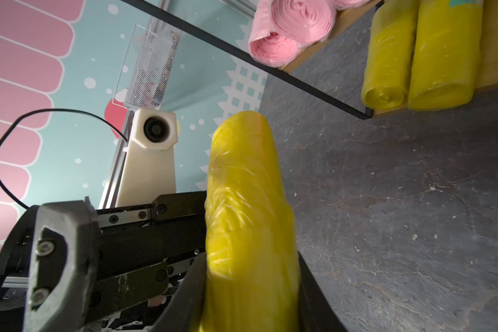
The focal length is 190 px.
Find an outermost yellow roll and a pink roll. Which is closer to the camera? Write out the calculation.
Outermost yellow roll: at (250, 306), depth ≈ 7.0 cm
Pink roll: at (345, 2), depth ≈ 14.6 cm
Depths: 7.0 < 14.6
Closer to the camera: outermost yellow roll
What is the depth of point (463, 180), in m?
0.198
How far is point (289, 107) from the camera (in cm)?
55.1
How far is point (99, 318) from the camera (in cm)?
10.9
